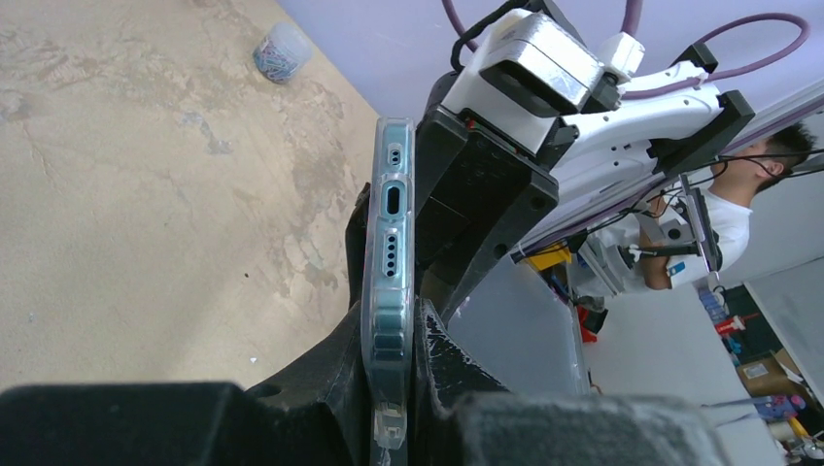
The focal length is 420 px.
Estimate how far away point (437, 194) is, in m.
0.236
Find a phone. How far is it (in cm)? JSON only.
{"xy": [387, 300], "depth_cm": 9.1}
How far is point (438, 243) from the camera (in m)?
0.257
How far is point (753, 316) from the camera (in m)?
2.672
